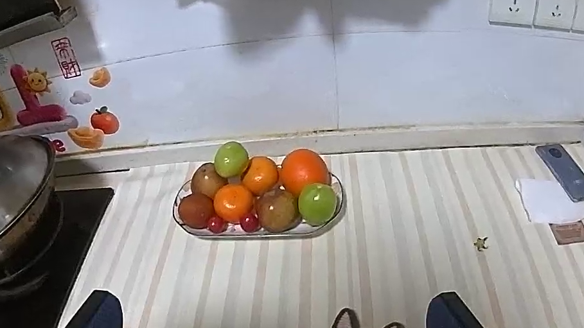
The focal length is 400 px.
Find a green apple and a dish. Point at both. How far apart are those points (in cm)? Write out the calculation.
Green apple: pixel (315, 203), depth ≈ 56.1 cm
Dish: pixel (256, 232), depth ≈ 60.4 cm
Gap across the image ≈ 9.8 cm
Depth gap = 60.4 − 56.1 = 4.3 cm
Straight-line distance = √(gap across the image² + depth gap²) = √(9.8² + 4.3²) = 10.7 cm
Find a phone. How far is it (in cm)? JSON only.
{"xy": [566, 171], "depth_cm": 60.9}
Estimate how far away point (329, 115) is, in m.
0.700
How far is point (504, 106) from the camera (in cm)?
65.4
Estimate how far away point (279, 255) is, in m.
0.581
